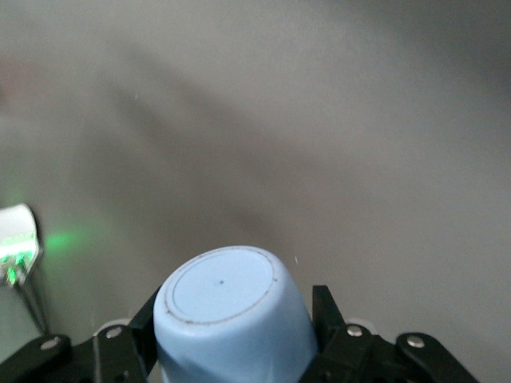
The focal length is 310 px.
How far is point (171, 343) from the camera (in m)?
0.11
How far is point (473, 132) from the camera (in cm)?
32.4
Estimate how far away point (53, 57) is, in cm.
72.1
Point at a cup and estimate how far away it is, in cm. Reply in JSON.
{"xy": [233, 323], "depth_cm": 10.4}
